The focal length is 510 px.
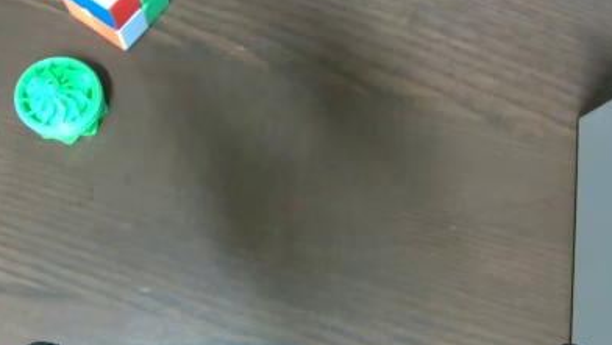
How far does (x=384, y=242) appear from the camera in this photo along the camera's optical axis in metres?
0.340

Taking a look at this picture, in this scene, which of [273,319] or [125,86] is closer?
[273,319]

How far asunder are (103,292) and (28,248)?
54 millimetres

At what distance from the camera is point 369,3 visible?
388 millimetres

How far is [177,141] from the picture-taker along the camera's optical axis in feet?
1.114

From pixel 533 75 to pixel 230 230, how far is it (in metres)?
0.255

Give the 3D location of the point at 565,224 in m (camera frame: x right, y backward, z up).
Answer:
(0.184, -0.361, -0.037)

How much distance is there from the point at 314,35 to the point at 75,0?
0.530ft

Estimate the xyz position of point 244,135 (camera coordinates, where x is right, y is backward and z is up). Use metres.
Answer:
(-0.042, -0.347, 0.025)

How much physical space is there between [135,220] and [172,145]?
55mm

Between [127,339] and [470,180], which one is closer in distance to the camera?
[127,339]

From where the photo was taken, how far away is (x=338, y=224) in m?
0.339

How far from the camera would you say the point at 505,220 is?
356 mm

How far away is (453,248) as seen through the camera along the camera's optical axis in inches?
13.59

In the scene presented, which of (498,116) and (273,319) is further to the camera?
(498,116)

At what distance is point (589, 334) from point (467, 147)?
14.6cm

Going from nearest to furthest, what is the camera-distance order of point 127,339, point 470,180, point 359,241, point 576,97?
point 127,339
point 359,241
point 470,180
point 576,97

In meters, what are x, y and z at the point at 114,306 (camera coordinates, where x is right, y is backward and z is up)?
(-0.118, -0.307, -0.083)

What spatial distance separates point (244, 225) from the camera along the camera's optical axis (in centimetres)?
33.1

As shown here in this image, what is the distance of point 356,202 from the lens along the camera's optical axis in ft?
1.132

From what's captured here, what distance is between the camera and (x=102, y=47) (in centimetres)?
35.0

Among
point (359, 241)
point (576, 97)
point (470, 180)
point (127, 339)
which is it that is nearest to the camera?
point (127, 339)

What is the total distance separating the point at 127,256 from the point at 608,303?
0.300m
